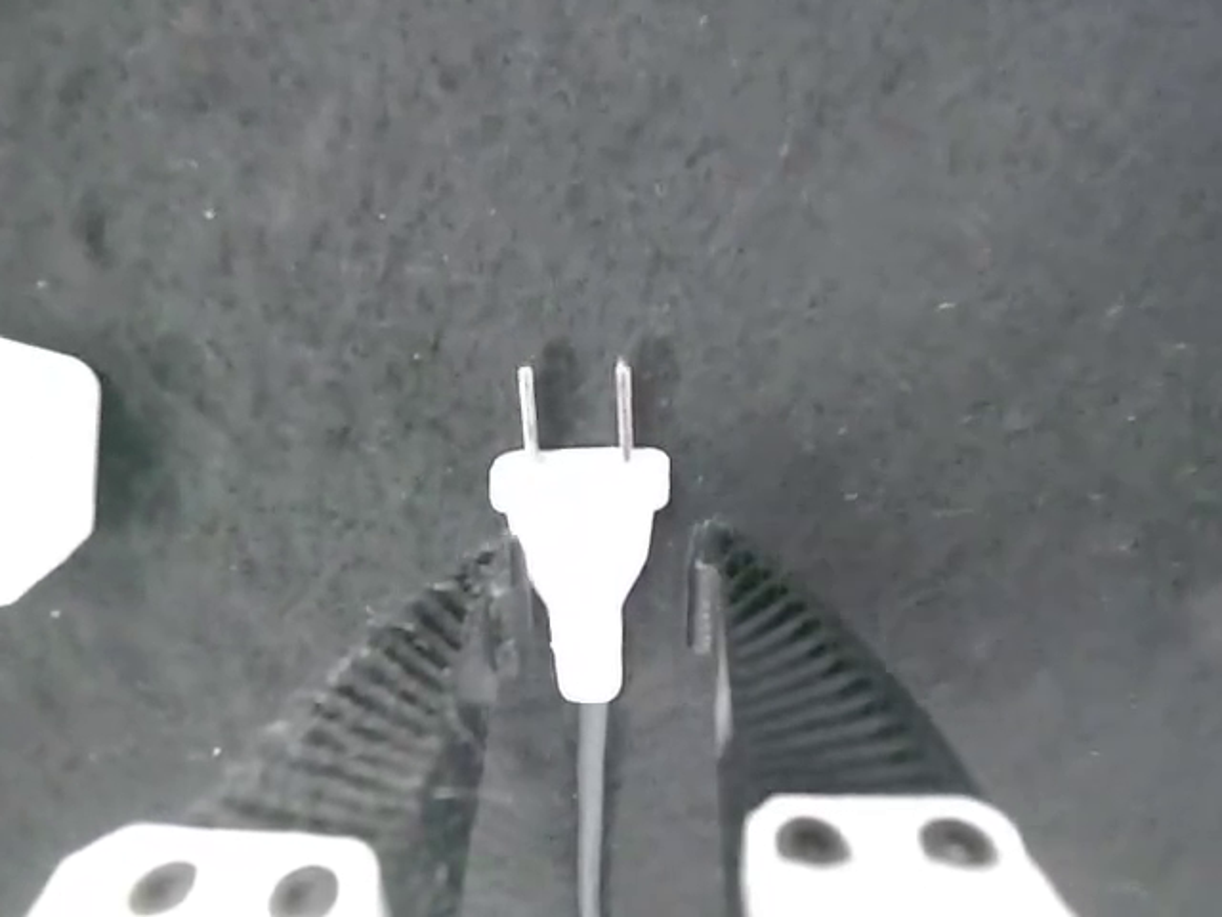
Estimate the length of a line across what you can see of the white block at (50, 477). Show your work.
Actual size ~ 3.0 cm
Endpoints: (50, 350), (50, 572)
Apparent size = 572 - 350 = 222 px
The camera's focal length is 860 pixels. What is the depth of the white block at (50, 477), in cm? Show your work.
Distance from the camera = focal length * actual size / apparent size = 860 * 3.0 / 222 = 11.6 cm
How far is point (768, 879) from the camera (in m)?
0.07
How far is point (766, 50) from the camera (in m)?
0.10
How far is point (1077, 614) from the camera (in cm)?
13.6
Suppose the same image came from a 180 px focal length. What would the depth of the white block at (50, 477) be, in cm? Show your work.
Distance from the camera = focal length * actual size / apparent size = 180 * 3.0 / 222 = 2.4 cm
